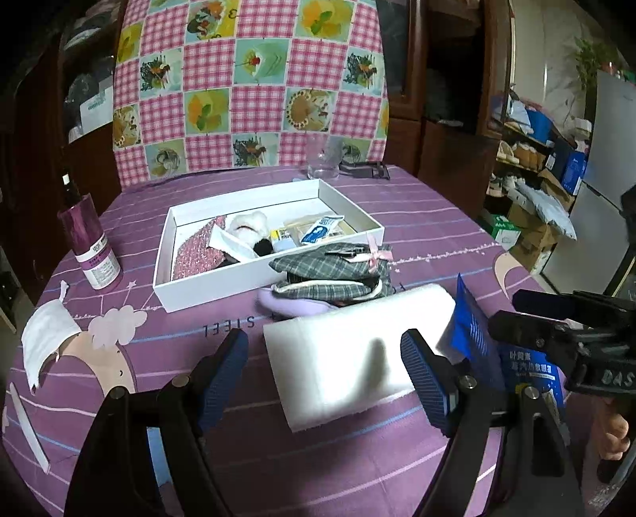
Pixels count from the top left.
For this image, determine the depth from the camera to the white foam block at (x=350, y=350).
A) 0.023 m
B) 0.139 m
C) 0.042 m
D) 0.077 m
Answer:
B
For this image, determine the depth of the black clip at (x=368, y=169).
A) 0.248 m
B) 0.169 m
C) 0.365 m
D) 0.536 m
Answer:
D
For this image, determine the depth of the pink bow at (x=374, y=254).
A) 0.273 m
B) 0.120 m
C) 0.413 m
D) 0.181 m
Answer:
D
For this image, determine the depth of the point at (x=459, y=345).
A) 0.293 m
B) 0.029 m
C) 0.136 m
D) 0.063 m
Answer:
C
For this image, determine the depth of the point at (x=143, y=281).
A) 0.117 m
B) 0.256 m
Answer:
B
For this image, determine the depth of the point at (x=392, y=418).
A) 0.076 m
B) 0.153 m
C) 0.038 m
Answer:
B
